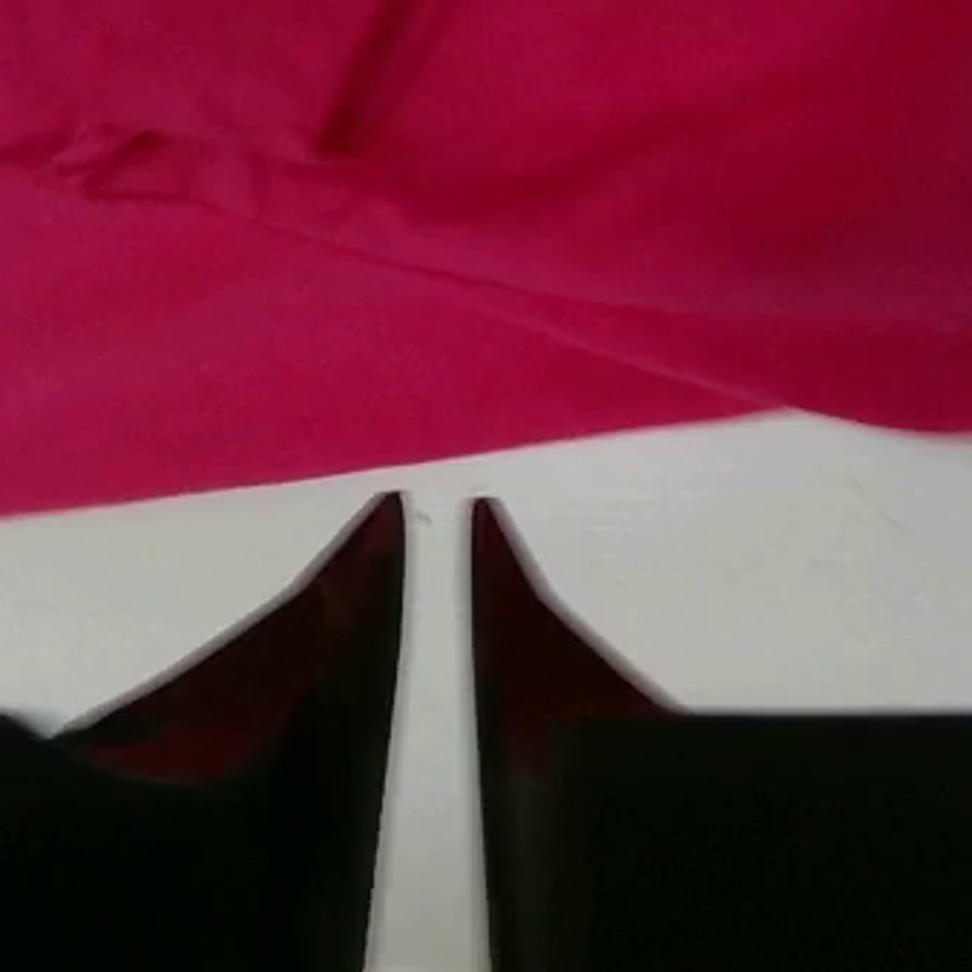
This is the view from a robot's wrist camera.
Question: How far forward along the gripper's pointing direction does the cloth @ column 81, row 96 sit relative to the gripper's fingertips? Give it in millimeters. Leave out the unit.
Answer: 118

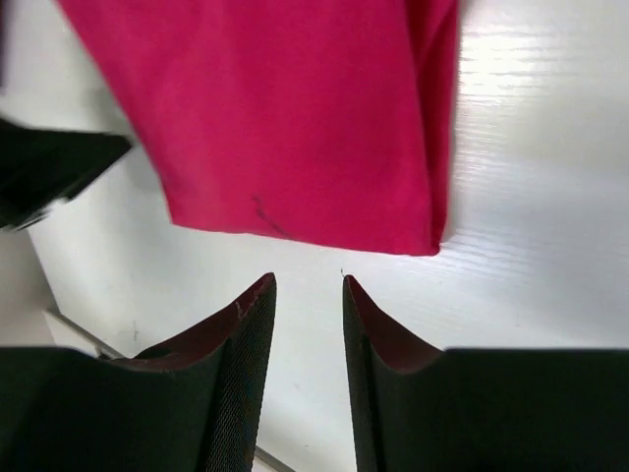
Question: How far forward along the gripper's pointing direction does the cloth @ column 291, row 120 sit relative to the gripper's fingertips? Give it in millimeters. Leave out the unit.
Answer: 108

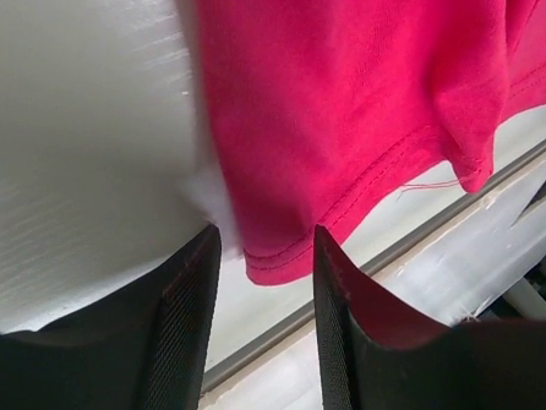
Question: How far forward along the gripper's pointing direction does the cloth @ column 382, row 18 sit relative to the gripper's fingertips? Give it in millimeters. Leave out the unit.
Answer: 26

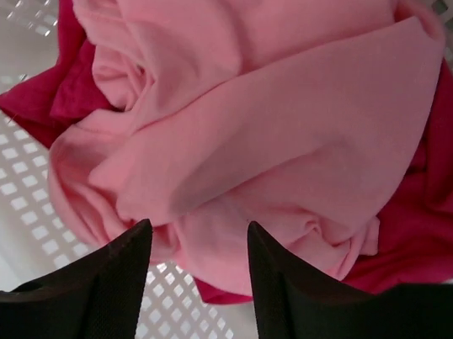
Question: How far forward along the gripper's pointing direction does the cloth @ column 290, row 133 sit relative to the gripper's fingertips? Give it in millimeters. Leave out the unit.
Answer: 32

